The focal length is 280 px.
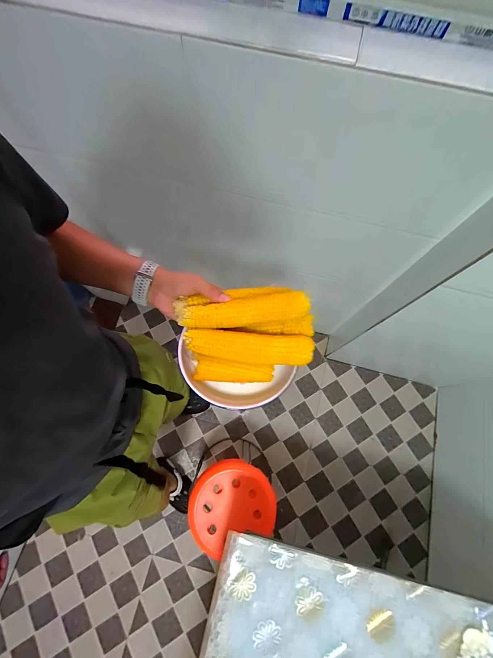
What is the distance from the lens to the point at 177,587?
47.49 inches

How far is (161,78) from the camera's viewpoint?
1.777 feet

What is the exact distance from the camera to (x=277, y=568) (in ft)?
2.06

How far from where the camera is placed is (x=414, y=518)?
1.30 metres

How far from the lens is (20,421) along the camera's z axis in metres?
0.25

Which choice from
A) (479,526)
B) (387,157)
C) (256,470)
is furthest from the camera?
(479,526)

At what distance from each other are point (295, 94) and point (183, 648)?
73.70 inches

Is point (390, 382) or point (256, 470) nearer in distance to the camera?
point (256, 470)

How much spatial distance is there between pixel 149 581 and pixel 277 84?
1.77 m

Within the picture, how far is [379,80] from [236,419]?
1.31 metres

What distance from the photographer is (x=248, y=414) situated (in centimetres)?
142.6

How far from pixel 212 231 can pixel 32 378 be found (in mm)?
832

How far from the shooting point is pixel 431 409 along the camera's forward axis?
1452mm

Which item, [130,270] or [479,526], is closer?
[130,270]

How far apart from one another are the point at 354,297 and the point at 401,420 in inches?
30.96

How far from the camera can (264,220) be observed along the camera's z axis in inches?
32.94

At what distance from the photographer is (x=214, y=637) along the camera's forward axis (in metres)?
0.59

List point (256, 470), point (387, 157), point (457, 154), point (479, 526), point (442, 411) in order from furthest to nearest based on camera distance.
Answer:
point (442, 411), point (479, 526), point (256, 470), point (387, 157), point (457, 154)

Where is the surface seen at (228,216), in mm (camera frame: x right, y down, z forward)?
(-58, -358, 888)

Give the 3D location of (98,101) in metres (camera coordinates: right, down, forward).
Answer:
(-0.336, -0.517, 0.635)

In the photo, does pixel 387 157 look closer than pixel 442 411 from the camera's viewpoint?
Yes

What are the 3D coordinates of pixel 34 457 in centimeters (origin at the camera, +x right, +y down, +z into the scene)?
(-21.1, 12.7, 27.7)

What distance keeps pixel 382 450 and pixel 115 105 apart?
1670 millimetres
